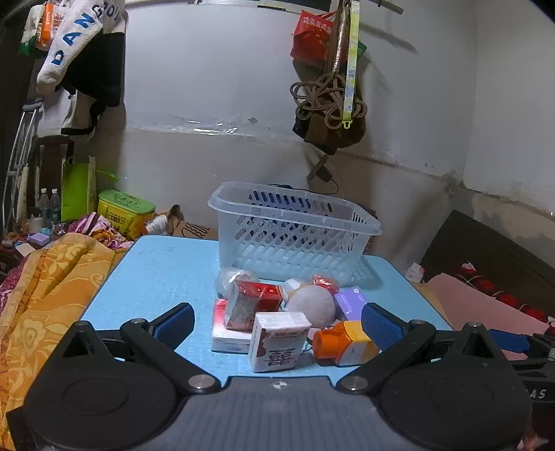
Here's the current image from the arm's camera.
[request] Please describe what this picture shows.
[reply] Two black gripper fingers are positioned in front of a blue tabletop holding a cluster of small boxes and rounded objects, with a white perforated basket behind them and assorted belongings around the room.
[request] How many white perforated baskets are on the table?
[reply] One basket
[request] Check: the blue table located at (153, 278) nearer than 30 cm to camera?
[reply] Nope
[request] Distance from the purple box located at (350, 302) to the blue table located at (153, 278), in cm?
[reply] 30.1 cm
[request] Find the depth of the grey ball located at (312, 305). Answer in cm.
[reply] 31.2 cm
